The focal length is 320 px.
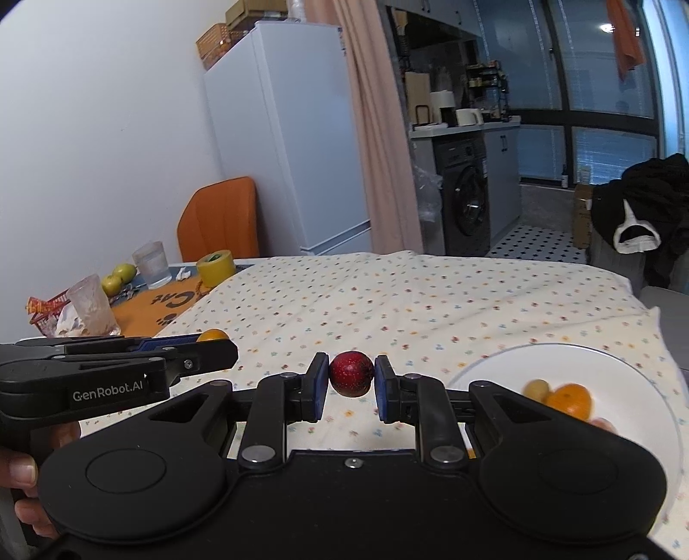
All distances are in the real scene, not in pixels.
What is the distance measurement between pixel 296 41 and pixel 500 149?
170.7 centimetres

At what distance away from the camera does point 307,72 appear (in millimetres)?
961

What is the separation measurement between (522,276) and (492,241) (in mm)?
1913

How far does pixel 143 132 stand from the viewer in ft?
3.456

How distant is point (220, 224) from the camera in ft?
4.016

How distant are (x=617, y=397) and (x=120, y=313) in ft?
2.846

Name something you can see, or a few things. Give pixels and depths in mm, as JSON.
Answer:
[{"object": "dark red fruit", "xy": [351, 374], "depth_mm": 129}, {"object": "flowered tablecloth", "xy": [431, 302], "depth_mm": 422}, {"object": "small yellowish fruit", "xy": [536, 389], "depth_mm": 224}, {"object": "white plate", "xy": [538, 358], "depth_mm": 246}]

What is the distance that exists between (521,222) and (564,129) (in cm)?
91.7

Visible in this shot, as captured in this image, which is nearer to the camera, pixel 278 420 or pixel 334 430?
pixel 278 420

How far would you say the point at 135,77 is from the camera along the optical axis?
939 millimetres

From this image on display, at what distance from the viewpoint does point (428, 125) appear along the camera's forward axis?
1.527 metres

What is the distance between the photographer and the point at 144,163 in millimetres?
1101

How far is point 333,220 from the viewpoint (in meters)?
1.197

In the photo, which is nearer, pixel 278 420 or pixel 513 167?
pixel 278 420

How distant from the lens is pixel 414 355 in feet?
1.076

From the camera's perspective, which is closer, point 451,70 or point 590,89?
point 590,89

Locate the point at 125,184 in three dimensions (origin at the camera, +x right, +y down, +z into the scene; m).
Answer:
(-0.967, -0.425, 1.063)

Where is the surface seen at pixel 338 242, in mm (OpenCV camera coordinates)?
(-61, -165, 1239)
